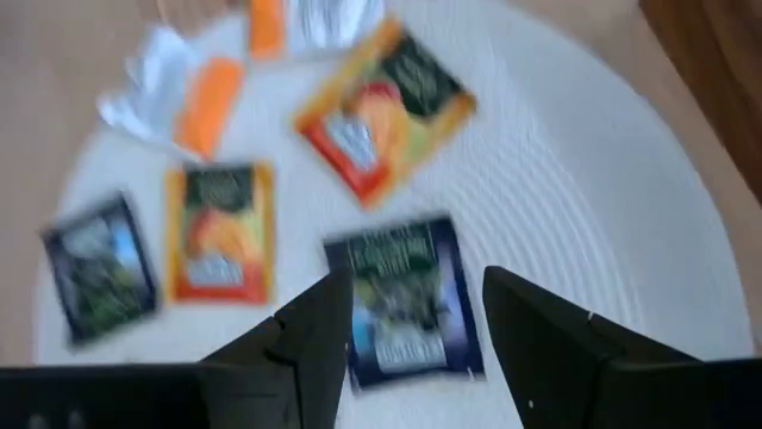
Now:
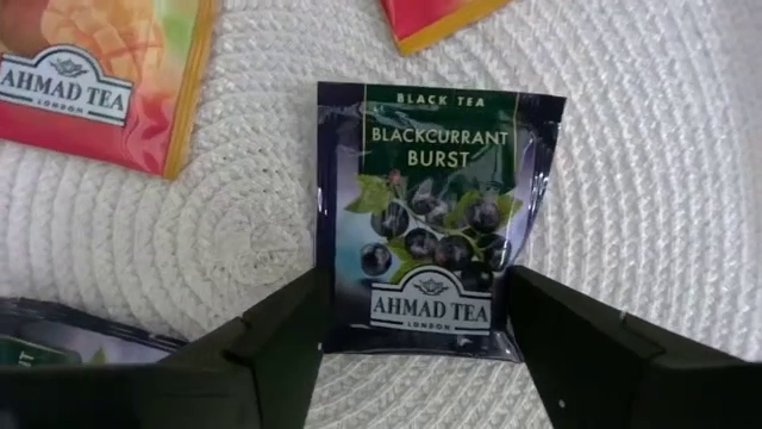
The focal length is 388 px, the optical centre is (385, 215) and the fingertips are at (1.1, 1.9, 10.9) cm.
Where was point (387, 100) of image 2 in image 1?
[362, 238]
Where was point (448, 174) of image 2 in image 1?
[403, 271]
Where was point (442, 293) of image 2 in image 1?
[413, 340]
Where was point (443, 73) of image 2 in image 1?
[392, 213]
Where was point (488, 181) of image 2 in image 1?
[426, 271]
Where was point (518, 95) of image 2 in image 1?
[427, 221]
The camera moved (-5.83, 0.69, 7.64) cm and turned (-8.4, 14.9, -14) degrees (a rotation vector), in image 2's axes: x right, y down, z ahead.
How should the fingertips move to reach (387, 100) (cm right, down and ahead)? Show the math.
Same point in image 1: (362, 238)
Lens distortion: small
Corrected for the turn = (362, 238) rotated by (8.4, -14.9, 14) degrees = (259, 162)
Shift in x = 259 − 387 = -128 px
Pixels from centre = 259 − 385 = -126 px
Depth = (focal length × move right − pixels from centre × move ahead) ÷ shift = (388 × (-5.83) − (-126) × 7.64) ÷ (-128) = (-2262.04 − (-962.64)) ÷ (-128) = -1299.4 ÷ (-128) = 10.2 cm
Right of the camera = (x − centre x) × depth ÷ focal length = (387 − 385) × 10.2 ÷ 388 = 0.1 cm
Down from the camera = (y − centre y) × depth ÷ focal length = (100 − 215) × 10.2 ÷ 388 = -3.0 cm
Offset = (right, down, depth) − fingertips = (0.1, -3.0, 10.2) − (1.1, 1.9, 10.9) = (-1.0, -4.9, -0.7) cm
Between the fingers? no
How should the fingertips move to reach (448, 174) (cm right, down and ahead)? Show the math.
Same point in image 1: (403, 271)
Lens distortion: small
Corrected for the turn = (403, 271) rotated by (8.4, -14.9, 14) degrees = (295, 205)
Shift in x = 295 − 448 = -153 px
Pixels from centre = 295 − 385 = -90 px
Depth = (focal length × move right − pixels from centre × move ahead) ÷ shift = (388 × (-5.83) − (-90) × 7.64) ÷ (-153) = (-2262.04 − (-687.6)) ÷ (-153) = -1574.44 ÷ (-153) = 10.3 cm
Right of the camera = (x − centre x) × depth ÷ focal length = (448 − 385) × 10.3 ÷ 388 = 1.7 cm
Down from the camera = (y − centre y) × depth ÷ focal length = (174 − 215) × 10.3 ÷ 388 = -1.1 cm
Offset = (right, down, depth) − fingertips = (1.7, -1.1, 10.3) − (1.1, 1.9, 10.9) = (0.6, -3.0, -0.6) cm
Between the fingers? no
